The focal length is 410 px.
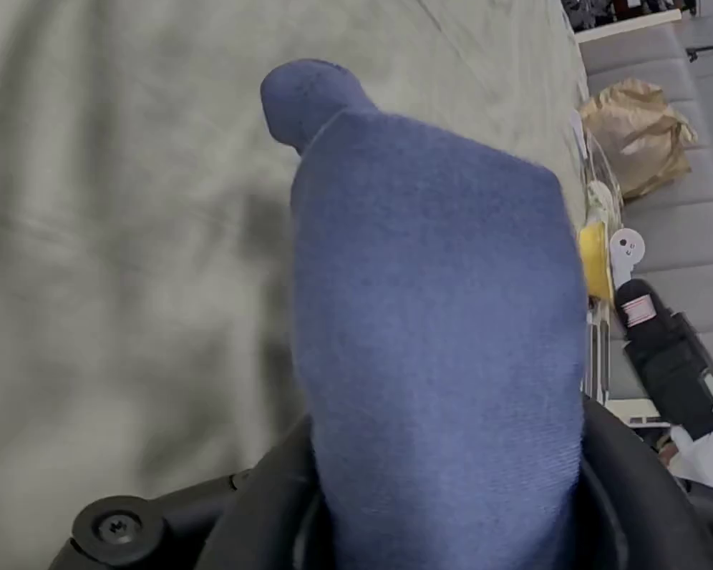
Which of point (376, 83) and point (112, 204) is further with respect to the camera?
point (376, 83)

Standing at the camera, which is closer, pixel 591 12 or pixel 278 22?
pixel 278 22

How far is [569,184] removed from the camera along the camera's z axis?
0.611 meters

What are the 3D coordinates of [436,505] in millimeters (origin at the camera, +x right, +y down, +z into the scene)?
(10, 34, 57)

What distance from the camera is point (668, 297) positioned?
30.78 inches

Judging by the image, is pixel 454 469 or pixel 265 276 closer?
pixel 454 469

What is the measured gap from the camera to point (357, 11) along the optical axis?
0.185 meters

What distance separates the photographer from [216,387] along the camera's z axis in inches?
5.22

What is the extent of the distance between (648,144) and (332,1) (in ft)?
2.898

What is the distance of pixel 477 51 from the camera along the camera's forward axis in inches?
12.64

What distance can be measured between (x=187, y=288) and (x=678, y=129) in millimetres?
1011

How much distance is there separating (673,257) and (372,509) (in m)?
1.044

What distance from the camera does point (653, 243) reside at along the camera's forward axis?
81.6 centimetres

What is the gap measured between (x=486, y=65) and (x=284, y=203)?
0.967ft

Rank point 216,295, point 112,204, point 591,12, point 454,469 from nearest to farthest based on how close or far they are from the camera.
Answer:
point 454,469, point 112,204, point 216,295, point 591,12

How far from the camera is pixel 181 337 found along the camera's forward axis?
124 mm

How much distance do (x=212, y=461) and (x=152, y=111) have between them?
11.1 cm

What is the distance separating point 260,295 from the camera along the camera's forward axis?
0.148 metres

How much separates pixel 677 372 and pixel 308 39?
0.299 meters

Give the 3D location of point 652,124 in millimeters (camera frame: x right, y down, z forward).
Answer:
(650, -340, 685)

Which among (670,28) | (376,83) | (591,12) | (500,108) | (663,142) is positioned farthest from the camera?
(591,12)

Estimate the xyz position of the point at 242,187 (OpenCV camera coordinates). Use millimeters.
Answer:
(-41, -32, 141)

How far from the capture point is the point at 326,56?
0.170 meters
